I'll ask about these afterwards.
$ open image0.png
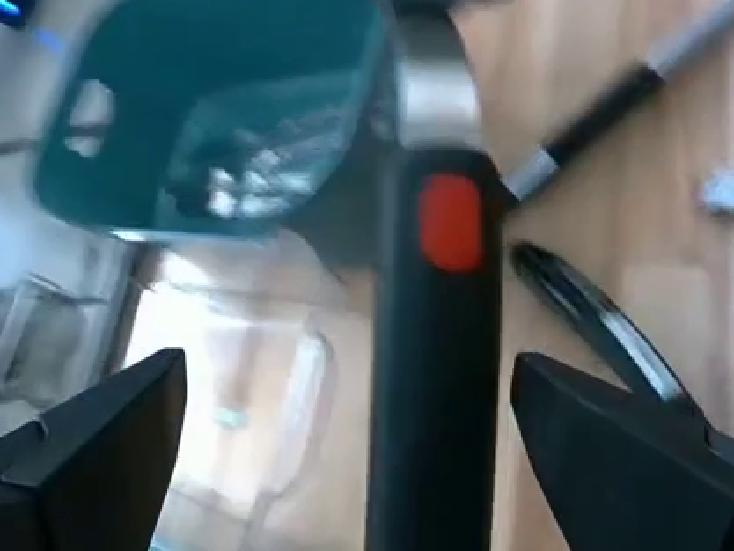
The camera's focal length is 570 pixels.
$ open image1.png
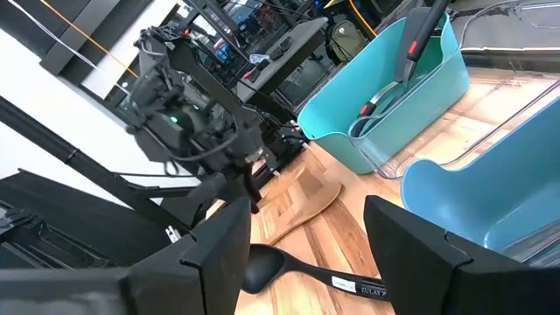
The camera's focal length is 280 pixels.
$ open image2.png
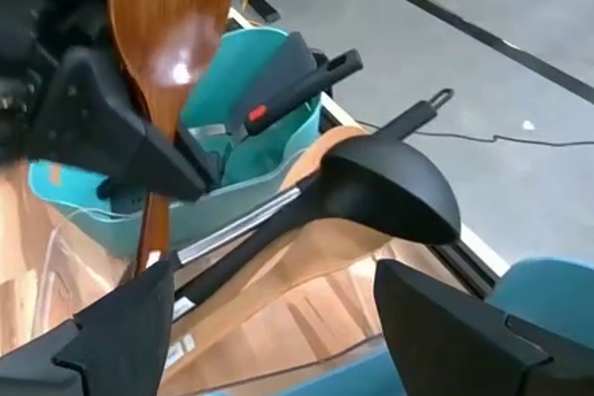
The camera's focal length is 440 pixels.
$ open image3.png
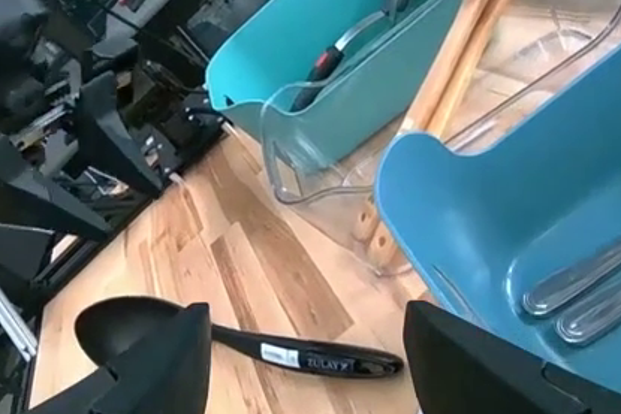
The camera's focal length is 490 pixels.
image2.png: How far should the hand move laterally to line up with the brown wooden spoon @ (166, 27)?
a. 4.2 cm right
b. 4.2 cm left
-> b.
